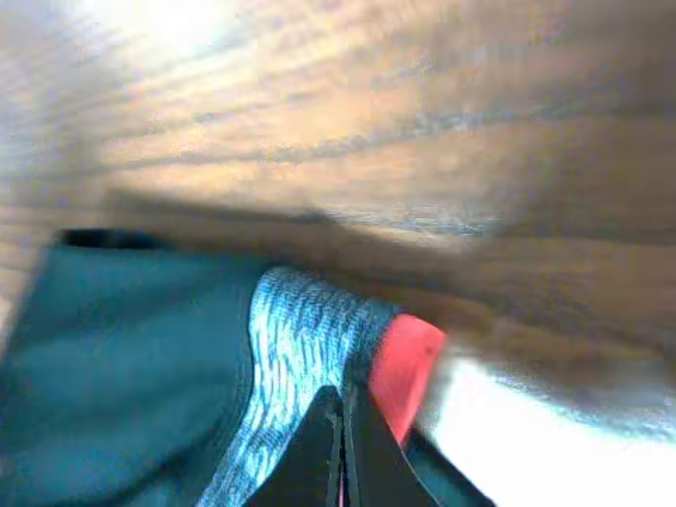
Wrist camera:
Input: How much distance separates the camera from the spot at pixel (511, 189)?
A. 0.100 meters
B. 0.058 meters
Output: A
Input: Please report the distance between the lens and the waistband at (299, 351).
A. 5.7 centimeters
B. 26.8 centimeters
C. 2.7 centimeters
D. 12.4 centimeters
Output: D
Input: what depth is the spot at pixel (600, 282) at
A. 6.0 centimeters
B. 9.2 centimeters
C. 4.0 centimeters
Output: B
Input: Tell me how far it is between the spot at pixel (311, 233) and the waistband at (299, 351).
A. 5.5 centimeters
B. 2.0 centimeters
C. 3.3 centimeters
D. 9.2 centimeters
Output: C
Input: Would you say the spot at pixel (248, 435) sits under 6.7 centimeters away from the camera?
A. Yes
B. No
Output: B
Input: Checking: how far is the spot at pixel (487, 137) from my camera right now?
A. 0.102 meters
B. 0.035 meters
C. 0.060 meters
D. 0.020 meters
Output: A
